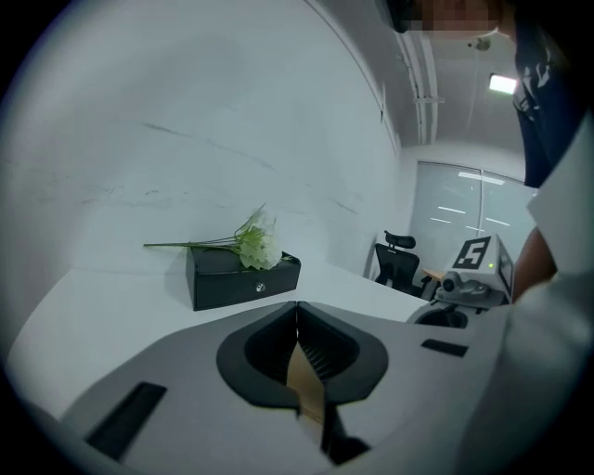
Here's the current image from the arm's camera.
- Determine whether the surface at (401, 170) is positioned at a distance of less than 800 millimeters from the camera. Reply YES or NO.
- NO
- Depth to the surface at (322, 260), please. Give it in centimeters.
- 69.3 centimeters
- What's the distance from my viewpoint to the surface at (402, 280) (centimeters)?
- 127.5 centimeters
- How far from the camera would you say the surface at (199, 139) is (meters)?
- 0.231 meters
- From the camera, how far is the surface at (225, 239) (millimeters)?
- 332 millimeters
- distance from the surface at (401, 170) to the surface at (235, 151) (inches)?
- 100.7 inches
